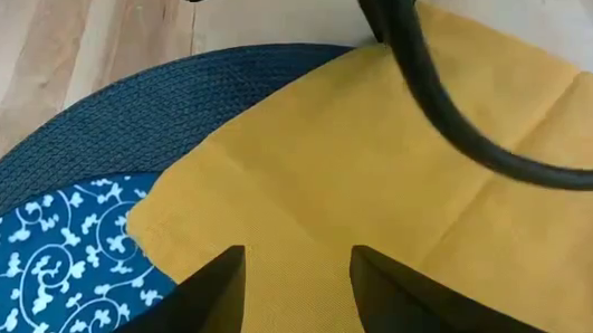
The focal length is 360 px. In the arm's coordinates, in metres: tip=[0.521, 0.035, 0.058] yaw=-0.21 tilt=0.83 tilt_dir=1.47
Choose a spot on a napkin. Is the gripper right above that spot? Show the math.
Napkin: pixel (373, 206)
Where the gripper would land: (302, 288)
Gap right in the picture ~ 0.034 m
Gap up in the picture ~ 0.038 m
Picture right, in the arm's axes = (cos(yaw), sin(yaw)) = (cos(-0.21), sin(-0.21)) = (0.978, -0.208)
Picture up, in the arm's axes = (-sin(yaw), cos(yaw)) = (0.208, 0.978)
Move = gap right * picture right + gap up * picture up = 0.034 * (0.978, -0.208) + 0.038 * (0.208, 0.978) = (0.041, 0.030) m
Target = tip + move = (0.521, 0.035) + (0.041, 0.030) = (0.562, 0.065) m
Length of the move = sqrt(0.041**2 + 0.030**2) = 0.051 m
Lined up (within 0.02 m)? 0.051 >= 0.02, so no
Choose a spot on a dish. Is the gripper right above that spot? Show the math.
Dish: pixel (37, 262)
Where the gripper would land: (302, 288)
Gap right in the picture ~ -0.119 m
Gap up in the picture ~ 0.013 m
Picture right, in the arm's axes = (cos(yaw), sin(yaw)) = (cos(-0.21), sin(-0.21)) = (0.978, -0.208)
Picture up, in the arm's axes = (-sin(yaw), cos(yaw)) = (0.208, 0.978)
Move = gap right * picture right + gap up * picture up = -0.119 * (0.978, -0.208) + 0.013 * (0.208, 0.978) = (-0.114, 0.037) m
Target = tip + move = (0.521, 0.035) + (-0.114, 0.037) = (0.407, 0.072) m
Length of the move = sqrt((-0.114)**2 + 0.037**2) = 0.120 m
Lined up (within 0.02 m)? 0.120 >= 0.02, so no
